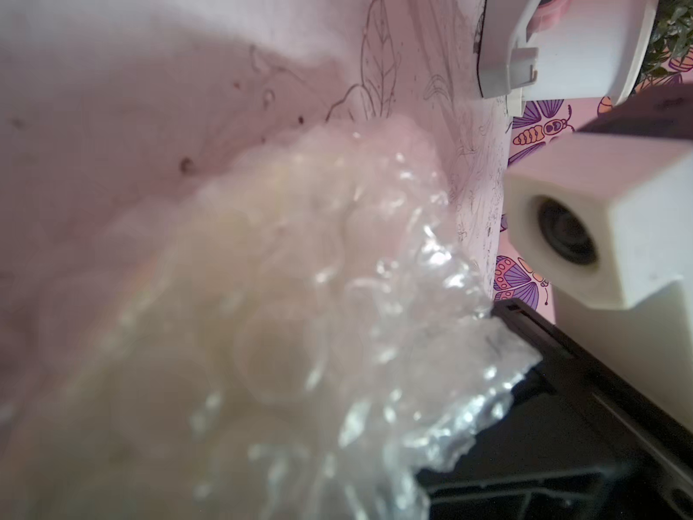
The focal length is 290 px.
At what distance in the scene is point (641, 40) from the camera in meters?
0.312

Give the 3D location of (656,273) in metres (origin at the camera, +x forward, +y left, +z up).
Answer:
(0.057, -0.064, -0.003)

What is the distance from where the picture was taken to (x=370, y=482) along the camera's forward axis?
0.207 ft

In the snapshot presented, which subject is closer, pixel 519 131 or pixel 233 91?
pixel 233 91

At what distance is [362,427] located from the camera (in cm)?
6.6

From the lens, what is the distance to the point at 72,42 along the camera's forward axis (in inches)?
1.69

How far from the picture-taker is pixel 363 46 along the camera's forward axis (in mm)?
100

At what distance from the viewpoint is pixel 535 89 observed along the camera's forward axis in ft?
1.325

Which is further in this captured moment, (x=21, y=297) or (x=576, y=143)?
(x=576, y=143)

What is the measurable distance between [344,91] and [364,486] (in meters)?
0.102

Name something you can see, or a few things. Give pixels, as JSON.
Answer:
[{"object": "bubble wrap", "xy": [406, 278]}, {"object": "dinner plate", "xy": [208, 325]}]

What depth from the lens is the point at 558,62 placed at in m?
0.368

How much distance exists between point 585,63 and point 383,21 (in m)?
0.413

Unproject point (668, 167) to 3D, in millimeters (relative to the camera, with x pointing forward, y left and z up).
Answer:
(50, -59, 16)

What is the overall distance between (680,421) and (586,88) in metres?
0.457

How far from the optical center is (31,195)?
42mm

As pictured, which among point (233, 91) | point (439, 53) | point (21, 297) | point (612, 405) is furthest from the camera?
point (439, 53)
